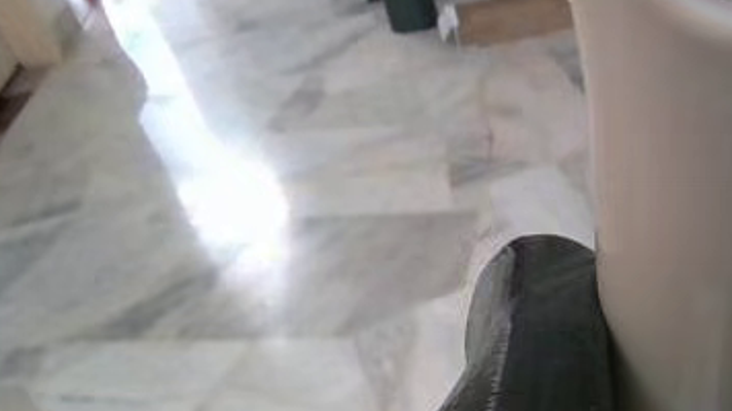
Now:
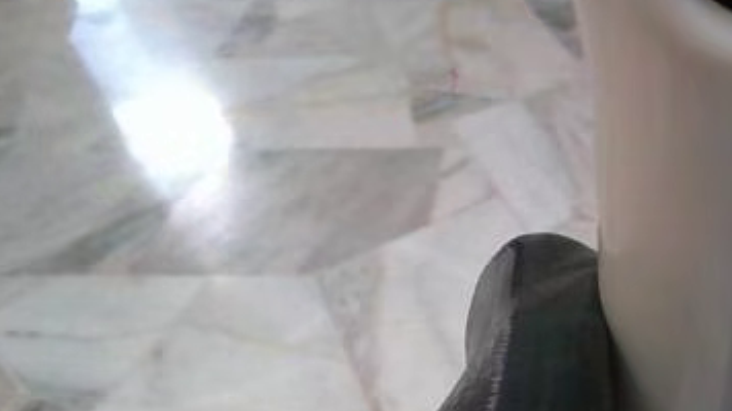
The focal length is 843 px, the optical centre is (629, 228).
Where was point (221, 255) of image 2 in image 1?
[263, 319]
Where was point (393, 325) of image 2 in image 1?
[426, 386]
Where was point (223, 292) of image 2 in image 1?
[264, 356]
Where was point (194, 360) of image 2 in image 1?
out of view
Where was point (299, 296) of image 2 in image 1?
[336, 359]
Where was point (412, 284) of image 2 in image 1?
[445, 345]
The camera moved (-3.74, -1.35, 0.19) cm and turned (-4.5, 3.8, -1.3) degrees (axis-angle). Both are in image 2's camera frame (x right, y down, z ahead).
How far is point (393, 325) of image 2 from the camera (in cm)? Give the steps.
Same point in image 1: (426, 386)
Lens distortion: small
Corrected for the turn = (426, 386) rotated by (4.5, -3.8, 1.3) degrees = (366, 315)
Disparity in x = 366 - 393 = -27 px
Pixels from centre = 366 - 629 = -263 px
Depth = (focal length * move right - pixels from centre * move ahead) / disparity = (843 * (-3.74) - (-263) * 0.19) / (-27) = (-3152.82 - (-49.97)) / (-27) = -3102.85 / (-27) = 114.9 cm
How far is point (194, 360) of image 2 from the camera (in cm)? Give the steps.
Same point in image 1: out of view, so can't triangulate
Depth by eye ≈ 113.2 cm
